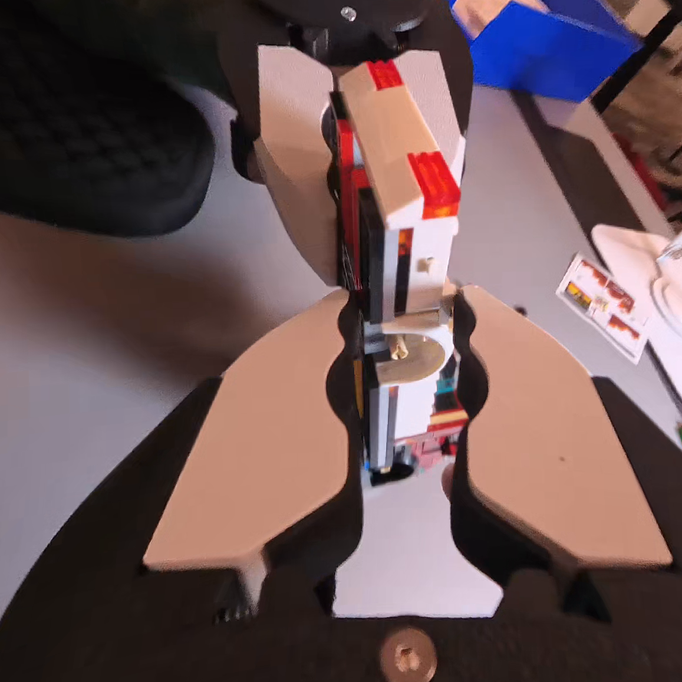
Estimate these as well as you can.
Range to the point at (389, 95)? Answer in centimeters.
11.7 centimeters
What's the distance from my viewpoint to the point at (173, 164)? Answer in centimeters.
29.2 centimeters
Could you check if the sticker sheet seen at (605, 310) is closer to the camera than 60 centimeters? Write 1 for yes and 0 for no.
1
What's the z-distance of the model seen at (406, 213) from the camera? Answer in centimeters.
10.5 centimeters
